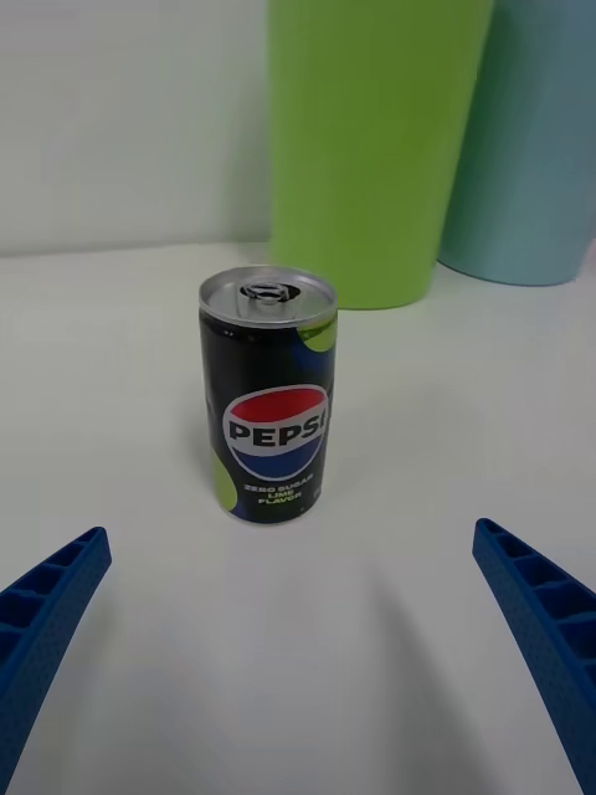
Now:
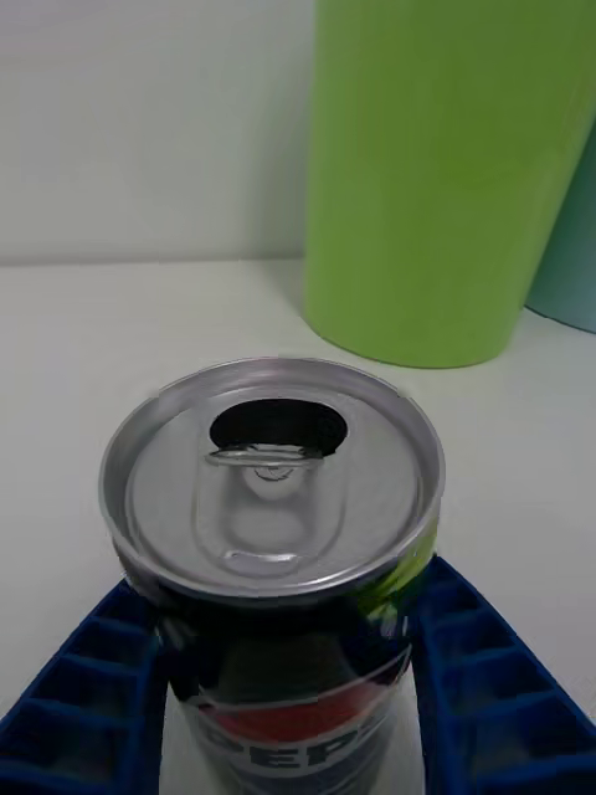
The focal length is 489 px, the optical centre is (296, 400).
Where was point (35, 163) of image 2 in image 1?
[54, 171]
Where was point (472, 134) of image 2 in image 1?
[376, 140]
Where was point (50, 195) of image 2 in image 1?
[66, 196]
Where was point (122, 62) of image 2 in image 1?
[120, 91]
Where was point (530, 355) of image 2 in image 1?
[442, 298]
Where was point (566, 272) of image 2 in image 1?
[468, 236]
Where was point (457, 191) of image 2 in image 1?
[371, 179]
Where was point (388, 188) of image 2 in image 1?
[324, 178]
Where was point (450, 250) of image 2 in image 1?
[370, 220]
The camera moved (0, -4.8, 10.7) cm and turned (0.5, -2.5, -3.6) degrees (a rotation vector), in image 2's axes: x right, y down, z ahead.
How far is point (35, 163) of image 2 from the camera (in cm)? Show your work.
Match in image 1: (54, 171)
Lens distortion: small
With the camera's turn undone = (54, 171) rotated by (-0.5, 2.5, 3.6) degrees = (95, 167)
Shift in x = 95 - 35 = 60 px
Pixels from centre = 95 - 296 = -201 px
Depth = (focal length * move right - pixels from centre * move ahead) / shift = (489 * 0 - (-201) * 10.7) / 60 = (0 - (-2150.7)) / 60 = 2150.7 / 60 = 35.8 cm
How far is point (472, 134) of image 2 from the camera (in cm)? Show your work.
Match in image 1: (376, 140)
Lens distortion: small
With the camera's turn undone = (376, 140) rotated by (-0.5, 2.5, 3.6) degrees = (414, 149)
Shift in x = 414 - 472 = -58 px
Pixels from centre = 414 - 296 = 118 px
Depth = (focal length * move right - pixels from centre * move ahead) / shift = (489 * 0 - 118 * 10.7) / (-58) = (0 - 1262.6) / (-58) = -1262.6 / (-58) = 21.8 cm
